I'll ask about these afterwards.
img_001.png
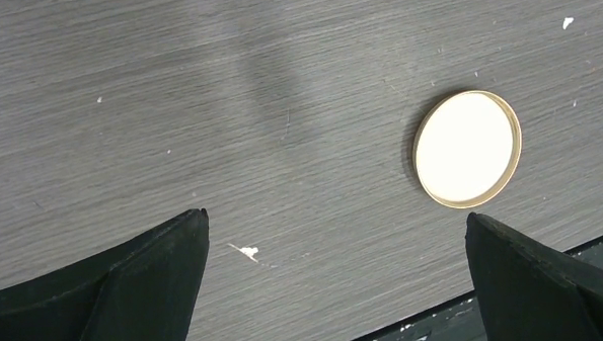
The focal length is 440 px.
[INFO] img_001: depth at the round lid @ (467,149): 307 mm
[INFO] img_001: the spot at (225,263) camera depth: 293 mm
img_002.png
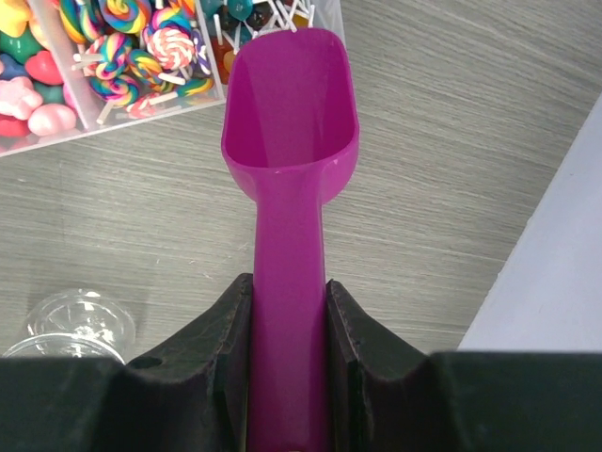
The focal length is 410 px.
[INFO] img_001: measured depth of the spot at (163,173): 269 mm
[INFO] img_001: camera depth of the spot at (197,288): 143 mm
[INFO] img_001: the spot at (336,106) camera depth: 281 mm
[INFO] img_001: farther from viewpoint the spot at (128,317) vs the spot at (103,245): the spot at (103,245)
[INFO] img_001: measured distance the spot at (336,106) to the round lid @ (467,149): 104 mm
